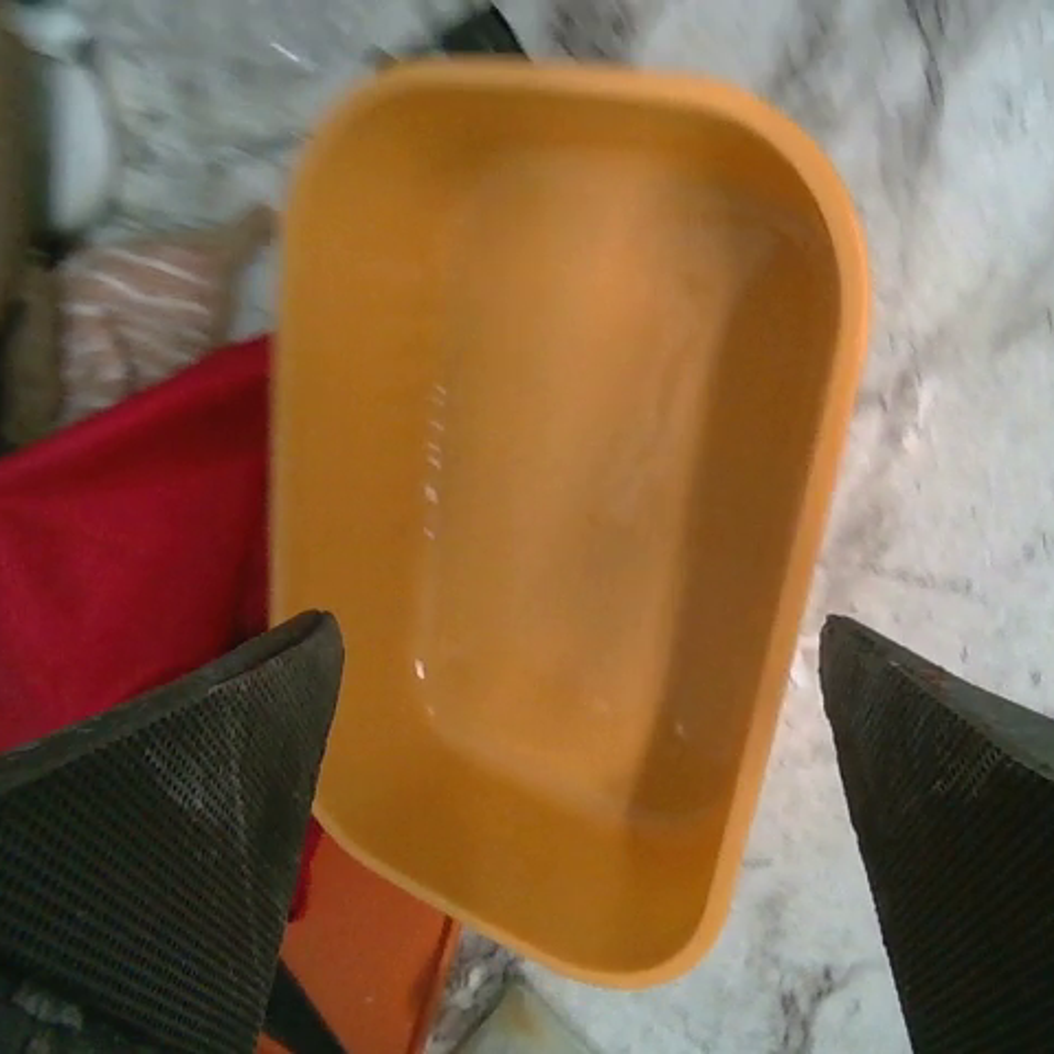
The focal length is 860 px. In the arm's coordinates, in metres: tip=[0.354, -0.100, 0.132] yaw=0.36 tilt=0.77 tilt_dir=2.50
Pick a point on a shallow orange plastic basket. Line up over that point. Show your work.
Shallow orange plastic basket: at (578, 286)
Going straight down, the gripper lands at: (759, 499)
Offset right in the image ≈ -0.059 m
Offset up in the image ≈ 0.062 m
Image right, in the arm's axes = (cos(yaw), sin(yaw)) = (cos(0.36), sin(0.36)) = (0.936, 0.352)
Image up, in the arm's axes = (-sin(yaw), cos(yaw)) = (-0.352, 0.936)
Move = offset right * image right + offset up * image up = -0.059 * (0.936, 0.352) + 0.062 * (-0.352, 0.936) = (-0.077, 0.037) m
New position = tip + move = (0.354, -0.100) + (-0.077, 0.037) = (0.277, -0.063) m
Length of the move = sqrt((-0.077)^2 + 0.037^2) = 0.085 m
Lined up before the move (within 0.02 m)? 0.085 >= 0.02, so no
